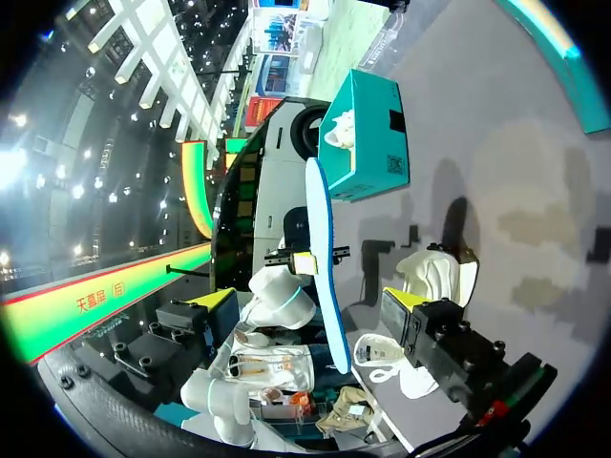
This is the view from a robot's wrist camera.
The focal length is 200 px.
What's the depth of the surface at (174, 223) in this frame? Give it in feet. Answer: Around 19 feet
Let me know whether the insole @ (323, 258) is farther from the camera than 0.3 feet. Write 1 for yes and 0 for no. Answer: 1
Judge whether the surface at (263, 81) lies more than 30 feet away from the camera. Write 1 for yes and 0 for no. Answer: 0
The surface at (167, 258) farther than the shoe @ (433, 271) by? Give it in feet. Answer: Around 18 feet
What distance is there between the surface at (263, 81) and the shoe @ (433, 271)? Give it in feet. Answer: Around 26 feet
